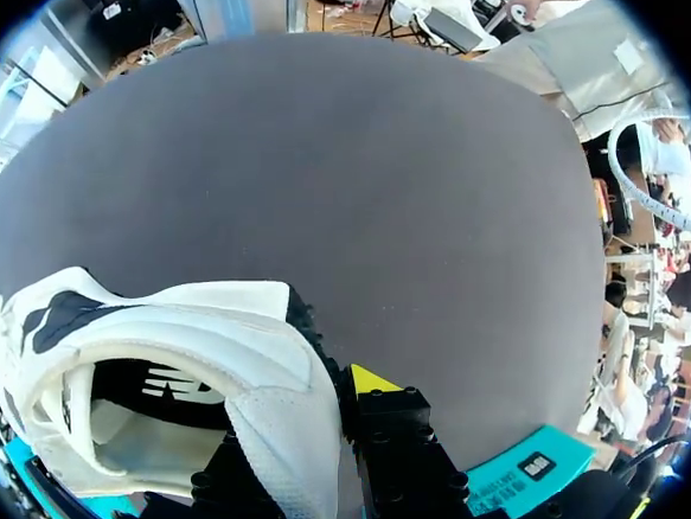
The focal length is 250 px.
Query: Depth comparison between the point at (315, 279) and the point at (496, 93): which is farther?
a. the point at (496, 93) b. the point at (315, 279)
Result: a.
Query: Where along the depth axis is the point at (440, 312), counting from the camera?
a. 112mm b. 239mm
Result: b.
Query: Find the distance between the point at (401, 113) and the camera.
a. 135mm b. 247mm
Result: b.
